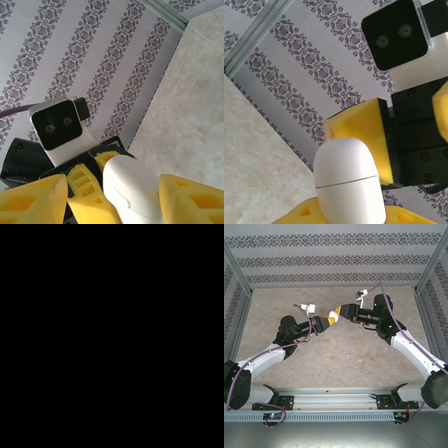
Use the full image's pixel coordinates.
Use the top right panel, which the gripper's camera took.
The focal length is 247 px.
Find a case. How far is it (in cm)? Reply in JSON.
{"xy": [347, 196], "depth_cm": 7.3}
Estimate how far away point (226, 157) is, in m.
0.492
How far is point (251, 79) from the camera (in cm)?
78.6
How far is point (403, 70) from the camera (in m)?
0.172
